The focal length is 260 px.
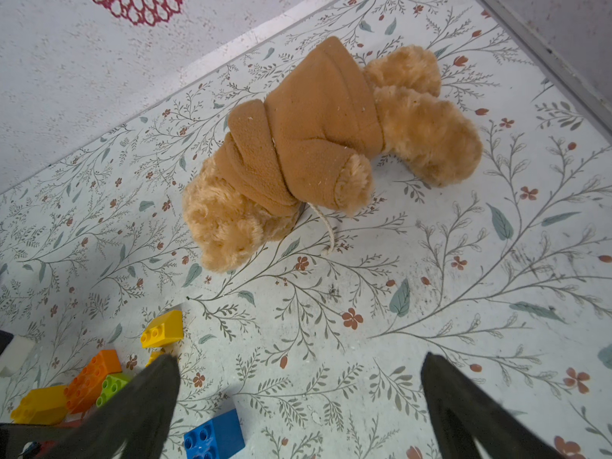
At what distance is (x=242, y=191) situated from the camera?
0.225m

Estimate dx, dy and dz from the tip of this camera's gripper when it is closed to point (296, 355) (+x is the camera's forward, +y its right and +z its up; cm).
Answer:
(16.2, -0.8, -6.8)

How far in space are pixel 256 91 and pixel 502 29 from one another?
0.332 metres

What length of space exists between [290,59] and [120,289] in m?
0.420

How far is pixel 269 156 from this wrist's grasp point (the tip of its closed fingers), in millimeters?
161

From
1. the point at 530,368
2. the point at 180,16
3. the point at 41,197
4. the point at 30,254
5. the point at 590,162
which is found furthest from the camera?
the point at 41,197

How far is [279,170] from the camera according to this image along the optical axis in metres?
0.217

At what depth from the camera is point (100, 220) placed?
43.5cm

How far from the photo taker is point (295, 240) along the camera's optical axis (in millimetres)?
299

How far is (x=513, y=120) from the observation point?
261 mm

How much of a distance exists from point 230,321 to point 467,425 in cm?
25.8

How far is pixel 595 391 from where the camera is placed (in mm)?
185

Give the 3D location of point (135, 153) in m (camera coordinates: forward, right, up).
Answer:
(0.468, -0.316, 0.132)

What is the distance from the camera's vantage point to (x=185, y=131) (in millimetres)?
443

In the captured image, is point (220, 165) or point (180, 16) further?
point (180, 16)

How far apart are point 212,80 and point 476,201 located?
46.3 cm

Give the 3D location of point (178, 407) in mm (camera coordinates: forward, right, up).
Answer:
(282, -141, -181)

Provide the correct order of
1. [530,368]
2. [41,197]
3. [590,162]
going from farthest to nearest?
[41,197] > [590,162] > [530,368]

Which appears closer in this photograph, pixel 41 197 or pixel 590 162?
pixel 590 162

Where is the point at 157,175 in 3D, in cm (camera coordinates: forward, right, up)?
(42.7, -25.1, 8.5)

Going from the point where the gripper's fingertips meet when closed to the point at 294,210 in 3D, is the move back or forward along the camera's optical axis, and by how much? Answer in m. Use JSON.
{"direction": "forward", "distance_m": 0.153}

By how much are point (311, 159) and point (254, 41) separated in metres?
0.399

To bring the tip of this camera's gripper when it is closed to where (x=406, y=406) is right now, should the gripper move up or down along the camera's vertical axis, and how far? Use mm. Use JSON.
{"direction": "down", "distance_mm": 88}

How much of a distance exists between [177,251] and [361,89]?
30.0 cm

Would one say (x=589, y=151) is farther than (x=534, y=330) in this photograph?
Yes

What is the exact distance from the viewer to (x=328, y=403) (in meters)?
0.236

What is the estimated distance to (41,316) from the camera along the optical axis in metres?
0.404
